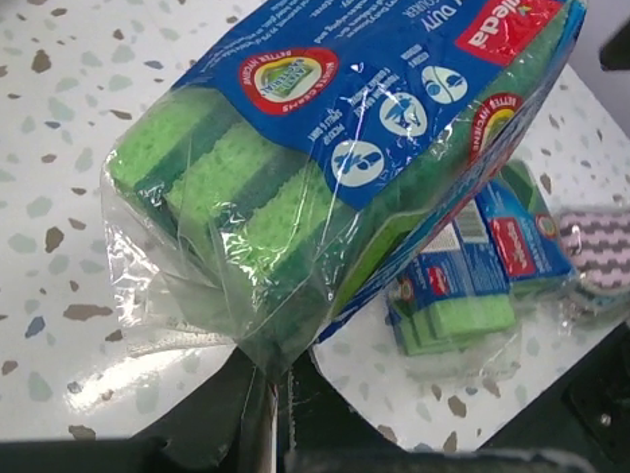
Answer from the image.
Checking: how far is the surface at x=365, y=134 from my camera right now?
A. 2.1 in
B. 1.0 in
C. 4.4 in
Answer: C
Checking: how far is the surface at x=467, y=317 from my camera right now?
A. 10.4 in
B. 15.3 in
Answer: B
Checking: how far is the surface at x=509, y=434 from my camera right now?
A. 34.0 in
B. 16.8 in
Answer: B
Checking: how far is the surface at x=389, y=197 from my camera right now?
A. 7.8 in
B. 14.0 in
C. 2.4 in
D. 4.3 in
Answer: D
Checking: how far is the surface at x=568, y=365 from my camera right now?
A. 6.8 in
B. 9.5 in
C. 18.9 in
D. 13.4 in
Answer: C
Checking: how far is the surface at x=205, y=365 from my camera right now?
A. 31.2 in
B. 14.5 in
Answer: B
